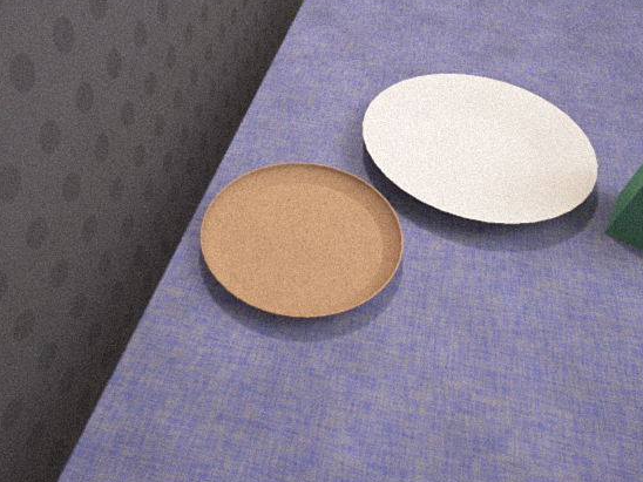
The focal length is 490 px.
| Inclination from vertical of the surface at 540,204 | 65° |
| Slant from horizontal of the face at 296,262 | 0° |
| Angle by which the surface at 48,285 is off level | 90° |
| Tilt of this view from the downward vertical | 40° |
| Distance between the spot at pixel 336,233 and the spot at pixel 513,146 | 23 cm |
